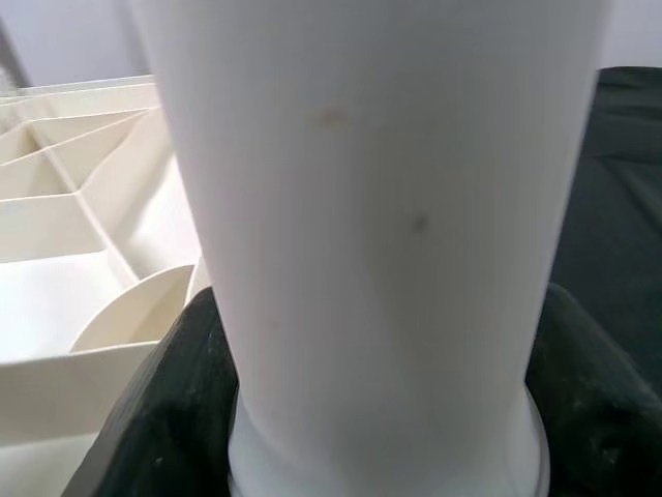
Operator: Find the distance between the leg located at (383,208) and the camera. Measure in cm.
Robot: 4.9 centimeters from the camera.
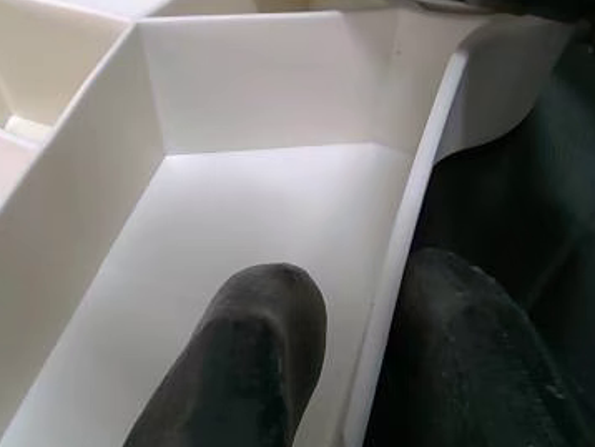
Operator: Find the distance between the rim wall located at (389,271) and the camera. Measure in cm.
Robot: 8.1 centimeters from the camera.
